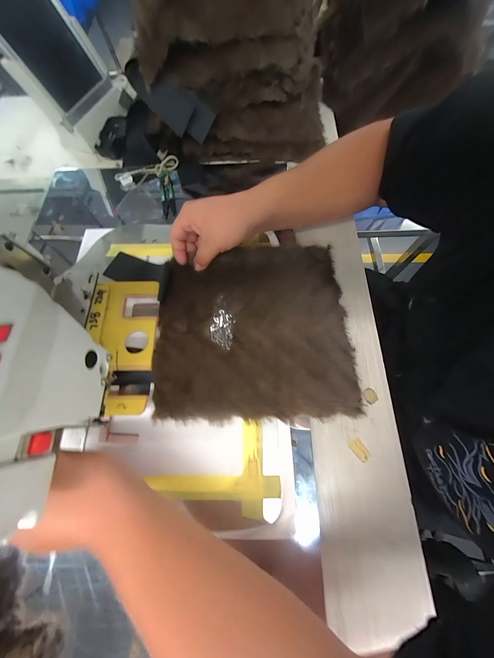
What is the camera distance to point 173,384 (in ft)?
0.948

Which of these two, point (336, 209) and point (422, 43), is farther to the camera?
point (422, 43)

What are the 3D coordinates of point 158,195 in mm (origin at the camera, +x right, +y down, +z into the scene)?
(-171, -257, 445)

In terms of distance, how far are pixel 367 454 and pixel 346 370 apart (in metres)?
0.105

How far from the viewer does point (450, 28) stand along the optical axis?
0.391 metres

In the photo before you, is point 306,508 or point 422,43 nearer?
point 306,508

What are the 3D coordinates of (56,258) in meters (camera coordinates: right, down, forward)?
(-0.458, -0.171, 0.557)

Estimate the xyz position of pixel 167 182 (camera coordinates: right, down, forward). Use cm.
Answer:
(-14.7, -27.1, 42.7)

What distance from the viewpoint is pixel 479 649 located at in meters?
0.142

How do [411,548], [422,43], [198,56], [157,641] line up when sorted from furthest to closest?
[422,43], [198,56], [411,548], [157,641]

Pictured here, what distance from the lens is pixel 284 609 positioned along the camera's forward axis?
0.181 metres

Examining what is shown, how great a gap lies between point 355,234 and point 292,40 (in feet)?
0.931

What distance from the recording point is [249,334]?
314 millimetres

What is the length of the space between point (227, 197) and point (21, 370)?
0.279 meters

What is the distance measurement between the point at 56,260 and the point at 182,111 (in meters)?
0.439

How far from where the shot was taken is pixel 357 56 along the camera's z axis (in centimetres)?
44.9

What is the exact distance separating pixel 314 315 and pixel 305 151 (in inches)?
13.55

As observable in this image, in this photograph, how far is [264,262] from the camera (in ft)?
1.127

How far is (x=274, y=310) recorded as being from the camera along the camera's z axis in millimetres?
325

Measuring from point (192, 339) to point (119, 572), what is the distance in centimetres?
21.9

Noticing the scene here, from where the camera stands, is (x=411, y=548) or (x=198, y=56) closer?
(x=411, y=548)

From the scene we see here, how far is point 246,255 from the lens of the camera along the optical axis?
1.136ft

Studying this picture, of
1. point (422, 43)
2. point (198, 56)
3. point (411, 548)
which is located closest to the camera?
point (411, 548)
